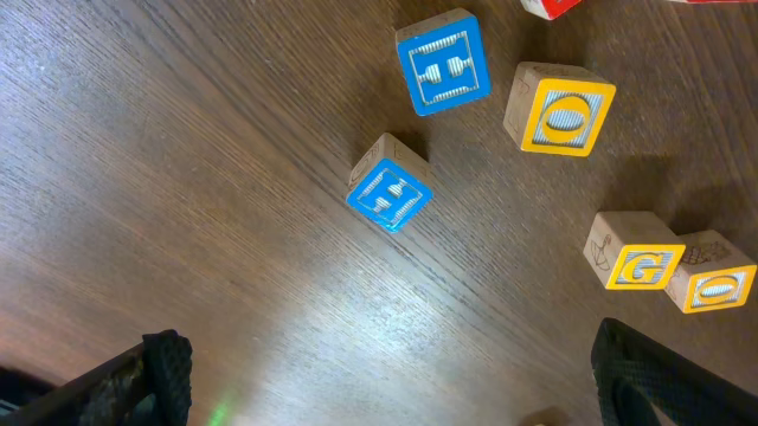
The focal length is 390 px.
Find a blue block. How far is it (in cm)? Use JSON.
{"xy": [391, 195], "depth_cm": 17.6}
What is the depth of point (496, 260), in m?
0.234
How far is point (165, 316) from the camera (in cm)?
27.3
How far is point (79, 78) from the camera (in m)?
0.182
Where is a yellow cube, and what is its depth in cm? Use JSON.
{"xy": [712, 282], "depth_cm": 19.7}
